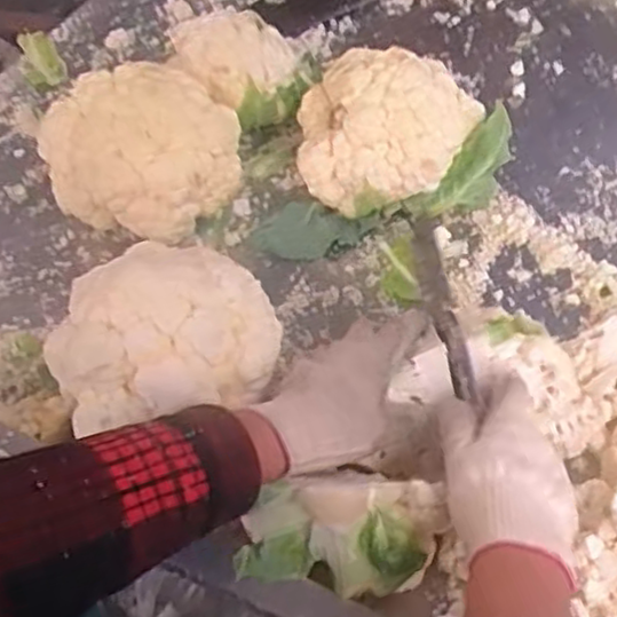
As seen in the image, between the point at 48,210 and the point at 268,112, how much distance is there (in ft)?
0.801

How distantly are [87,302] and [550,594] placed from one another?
0.389m

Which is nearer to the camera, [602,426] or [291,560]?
[291,560]

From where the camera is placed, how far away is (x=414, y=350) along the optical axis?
23.78 inches

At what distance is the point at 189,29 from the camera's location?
0.852 meters

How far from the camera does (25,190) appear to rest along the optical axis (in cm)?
84.5

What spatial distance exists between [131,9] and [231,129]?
34.4 centimetres

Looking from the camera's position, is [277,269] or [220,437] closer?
[220,437]

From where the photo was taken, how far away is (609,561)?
55.4 centimetres

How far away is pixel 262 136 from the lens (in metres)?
0.879

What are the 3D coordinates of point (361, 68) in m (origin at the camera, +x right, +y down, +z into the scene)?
(0.050, -0.226, 0.750)

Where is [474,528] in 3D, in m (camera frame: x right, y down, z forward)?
(0.109, 0.144, 0.506)

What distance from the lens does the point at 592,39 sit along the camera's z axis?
0.982 m

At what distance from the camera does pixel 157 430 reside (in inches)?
19.60

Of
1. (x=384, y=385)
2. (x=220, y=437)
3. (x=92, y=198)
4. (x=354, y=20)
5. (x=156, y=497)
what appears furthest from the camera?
(x=354, y=20)

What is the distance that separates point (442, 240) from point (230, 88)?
27.4cm

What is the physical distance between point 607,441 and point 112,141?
1.653 feet

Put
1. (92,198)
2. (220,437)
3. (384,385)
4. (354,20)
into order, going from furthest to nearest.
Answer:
(354,20) > (92,198) > (384,385) > (220,437)

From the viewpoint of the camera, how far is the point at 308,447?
1.784ft

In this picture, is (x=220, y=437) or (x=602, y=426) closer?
(x=220, y=437)

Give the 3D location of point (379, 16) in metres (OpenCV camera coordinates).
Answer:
(0.091, -0.370, 1.012)

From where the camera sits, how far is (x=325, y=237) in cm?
79.8

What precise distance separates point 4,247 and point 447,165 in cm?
43.7
